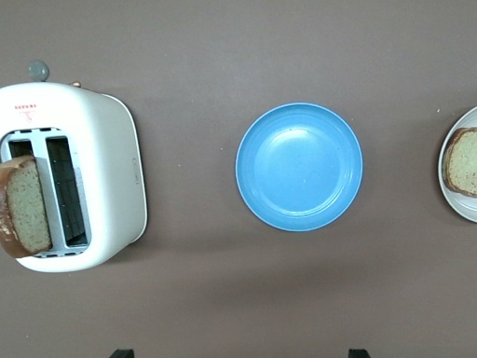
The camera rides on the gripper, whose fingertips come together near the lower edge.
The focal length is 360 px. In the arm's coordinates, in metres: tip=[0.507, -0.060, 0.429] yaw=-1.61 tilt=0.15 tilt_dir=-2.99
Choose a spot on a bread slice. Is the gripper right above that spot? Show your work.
Bread slice: pixel (13, 185)
Where the gripper would land: (251, 198)
Error right in the picture ≈ -0.244 m
Error up in the picture ≈ 0.052 m
Picture right, in the arm's axes = (cos(yaw), sin(yaw)) = (cos(-1.61), sin(-1.61)) = (-0.039, -0.999)
Picture up, in the arm's axes = (-sin(yaw), cos(yaw)) = (0.999, -0.039)
Move = error right × picture right + error up × picture up = -0.244 × (-0.039, -0.999) + 0.052 × (0.999, -0.039) = (0.061, 0.242) m
Target = tip + move = (0.507, -0.060) + (0.061, 0.242) = (0.568, 0.182) m
Length of the move = √(0.061² + 0.242²) = 0.250 m
Lined up (within 0.02 m)? 0.250 ≥ 0.02, so no
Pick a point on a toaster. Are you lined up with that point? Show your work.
Toaster: pixel (79, 131)
Where the gripper would land: (251, 198)
Error right in the picture ≈ -0.191 m
Error up in the picture ≈ 0.107 m
Picture right, in the arm's axes = (cos(yaw), sin(yaw)) = (cos(-1.61), sin(-1.61)) = (-0.039, -0.999)
Picture up, in the arm's axes = (-sin(yaw), cos(yaw)) = (0.999, -0.039)
Move = error right × picture right + error up × picture up = -0.191 × (-0.039, -0.999) + 0.107 × (0.999, -0.039) = (0.114, 0.187) m
Target = tip + move = (0.507, -0.060) + (0.114, 0.187) = (0.621, 0.127) m
Length of the move = √(0.114² + 0.187²) = 0.219 m
Lined up (within 0.02 m)? 0.219 ≥ 0.02, so no
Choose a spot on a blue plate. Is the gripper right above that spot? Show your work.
Blue plate: pixel (298, 159)
Where the gripper would land: (251, 198)
Error right in the picture ≈ 0.076 m
Error up in the picture ≈ 0.059 m
Picture right, in the arm's axes = (cos(yaw), sin(yaw)) = (cos(-1.61), sin(-1.61)) = (-0.039, -0.999)
Picture up, in the arm's axes = (-sin(yaw), cos(yaw)) = (0.999, -0.039)
Move = error right × picture right + error up × picture up = 0.076 × (-0.039, -0.999) + 0.059 × (0.999, -0.039) = (0.056, -0.078) m
Target = tip + move = (0.507, -0.060) + (0.056, -0.078) = (0.563, -0.138) m
Length of the move = √(0.056² + (-0.078)²) = 0.096 m
Lined up (within 0.02 m)? 0.096 ≥ 0.02, so no
